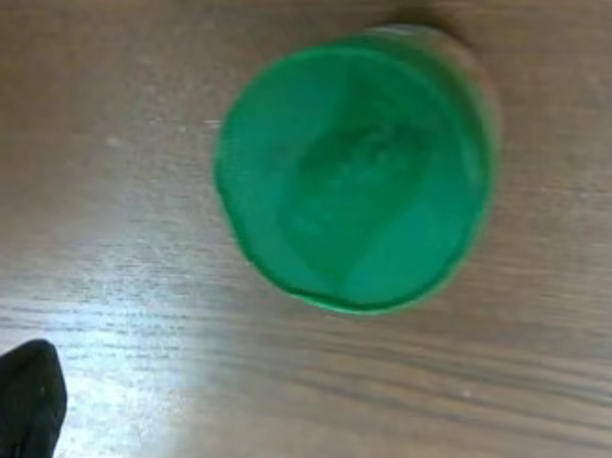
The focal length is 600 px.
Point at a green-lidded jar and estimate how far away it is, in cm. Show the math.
Position in the image: (357, 151)
Opposite edges: (326, 45), (407, 305)
Size in the image = √((407 − 326)² + (305 − 45)²) = 272 px
Real size ≈ 6.3 cm
Depth = focal length × real size ÷ size in the image = 600 × 6.3 ÷ 272 = 13.9 cm
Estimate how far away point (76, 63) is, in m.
0.25
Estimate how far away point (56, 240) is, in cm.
27.9
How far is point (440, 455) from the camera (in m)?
0.25
